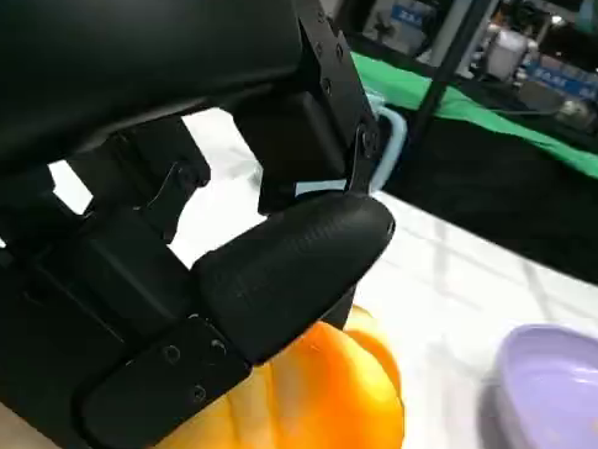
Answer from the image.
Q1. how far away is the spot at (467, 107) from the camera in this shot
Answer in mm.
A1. 706 mm.

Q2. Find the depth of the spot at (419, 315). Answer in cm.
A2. 27.4 cm.

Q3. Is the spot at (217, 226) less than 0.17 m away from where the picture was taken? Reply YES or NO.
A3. NO.

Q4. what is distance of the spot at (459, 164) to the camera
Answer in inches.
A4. 26.6 in.

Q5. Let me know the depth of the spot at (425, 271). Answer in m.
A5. 0.342 m.

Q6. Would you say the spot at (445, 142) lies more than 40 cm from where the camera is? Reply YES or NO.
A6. YES.

